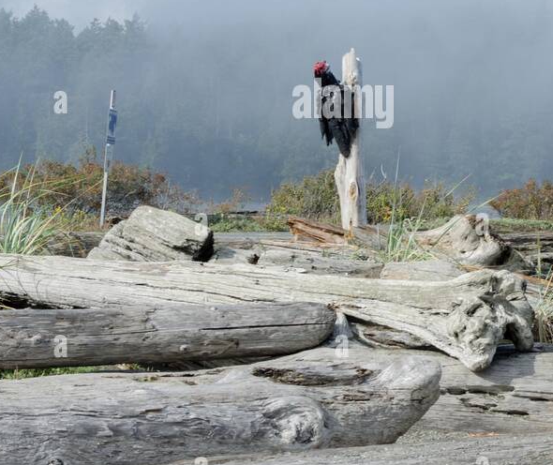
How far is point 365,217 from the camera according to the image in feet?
46.7

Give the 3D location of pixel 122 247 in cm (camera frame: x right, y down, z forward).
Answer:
(-153, 15, 989)

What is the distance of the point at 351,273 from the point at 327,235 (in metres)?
3.23

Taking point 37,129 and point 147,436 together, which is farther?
point 37,129

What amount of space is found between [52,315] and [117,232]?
361 centimetres

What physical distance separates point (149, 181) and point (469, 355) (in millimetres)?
21930

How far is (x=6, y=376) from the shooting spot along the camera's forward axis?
7.39 meters

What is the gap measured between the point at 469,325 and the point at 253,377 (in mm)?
1728

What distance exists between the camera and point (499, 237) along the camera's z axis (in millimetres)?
10946

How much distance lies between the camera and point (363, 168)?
546 inches

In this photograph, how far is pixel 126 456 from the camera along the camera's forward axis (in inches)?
201

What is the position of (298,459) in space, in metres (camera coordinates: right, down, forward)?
(0.12, 1.16, 5.11)

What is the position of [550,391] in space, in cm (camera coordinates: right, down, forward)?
(192, 111, 681)

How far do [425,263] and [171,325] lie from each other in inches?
112

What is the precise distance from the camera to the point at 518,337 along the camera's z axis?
7.11 metres

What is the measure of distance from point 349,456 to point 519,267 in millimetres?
5345

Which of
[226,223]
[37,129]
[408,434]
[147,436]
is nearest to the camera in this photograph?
[147,436]

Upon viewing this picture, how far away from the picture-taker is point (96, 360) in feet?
21.7

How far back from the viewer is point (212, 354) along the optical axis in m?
6.84

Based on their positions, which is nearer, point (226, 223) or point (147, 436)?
point (147, 436)

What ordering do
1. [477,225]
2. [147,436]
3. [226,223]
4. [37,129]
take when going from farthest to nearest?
[37,129]
[226,223]
[477,225]
[147,436]

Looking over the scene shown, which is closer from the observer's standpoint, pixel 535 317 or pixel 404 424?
pixel 404 424

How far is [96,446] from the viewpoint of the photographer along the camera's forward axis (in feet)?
16.5
